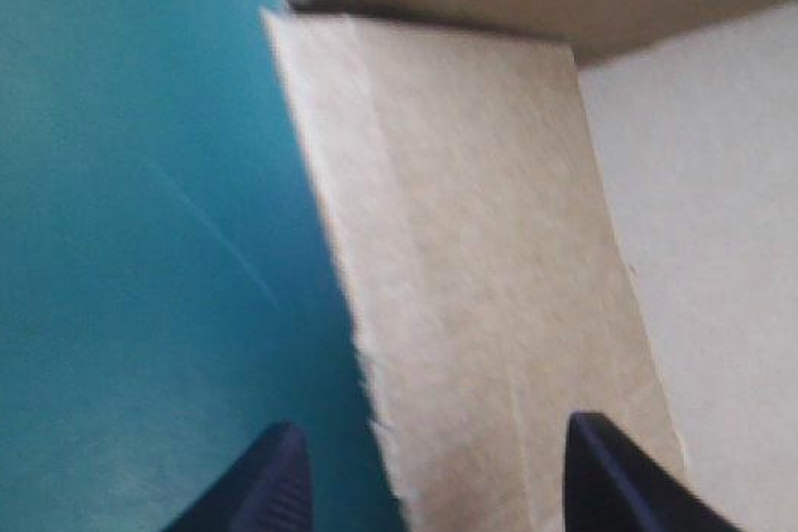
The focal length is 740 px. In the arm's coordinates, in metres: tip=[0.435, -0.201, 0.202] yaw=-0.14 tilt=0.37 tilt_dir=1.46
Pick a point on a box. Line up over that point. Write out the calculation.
Box: pixel (704, 287)
Where the gripper would land: (439, 442)
Offset right in the picture ~ 0.085 m
Offset up in the picture ~ 0.027 m
Picture right, in the arm's axes = (cos(yaw), sin(yaw)) = (cos(-0.14), sin(-0.14)) = (0.990, -0.140)
Picture up, in the arm's axes = (-sin(yaw), cos(yaw)) = (0.140, 0.990)
Move = offset right * picture right + offset up * picture up = 0.085 * (0.990, -0.140) + 0.027 * (0.140, 0.990) = (0.088, 0.015) m
Goal = tip + move = (0.435, -0.201) + (0.088, 0.015) = (0.523, -0.186) m
Length of the move = sqrt(0.088**2 + 0.015**2) = 0.089 m
Lined up to begin with (within 0.02 m)? 0.089 >= 0.02, so no
